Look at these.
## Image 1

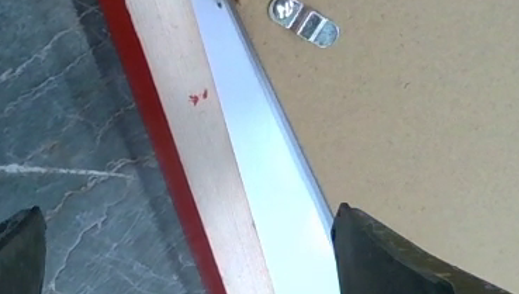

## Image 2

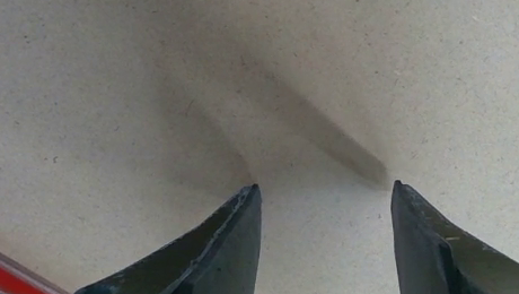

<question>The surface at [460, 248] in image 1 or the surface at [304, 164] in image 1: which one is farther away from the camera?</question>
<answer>The surface at [460, 248] in image 1</answer>
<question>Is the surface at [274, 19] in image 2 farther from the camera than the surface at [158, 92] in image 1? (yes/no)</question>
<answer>No</answer>
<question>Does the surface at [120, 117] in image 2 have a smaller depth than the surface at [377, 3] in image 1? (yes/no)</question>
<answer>Yes</answer>
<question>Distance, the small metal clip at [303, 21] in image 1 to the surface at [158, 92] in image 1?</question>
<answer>Approx. 5.1 centimeters</answer>
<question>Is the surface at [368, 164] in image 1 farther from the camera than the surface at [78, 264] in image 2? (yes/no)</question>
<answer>Yes</answer>
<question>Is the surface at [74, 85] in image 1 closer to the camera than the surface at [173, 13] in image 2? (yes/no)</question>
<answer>No</answer>
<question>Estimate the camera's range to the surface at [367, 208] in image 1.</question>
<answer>Approx. 22.6 centimeters</answer>
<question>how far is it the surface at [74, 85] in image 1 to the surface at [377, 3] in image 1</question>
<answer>Approx. 9.7 centimeters</answer>
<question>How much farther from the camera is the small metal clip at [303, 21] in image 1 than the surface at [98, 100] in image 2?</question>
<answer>4.1 centimeters</answer>
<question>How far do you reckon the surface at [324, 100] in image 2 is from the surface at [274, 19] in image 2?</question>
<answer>Approx. 2.7 centimeters</answer>
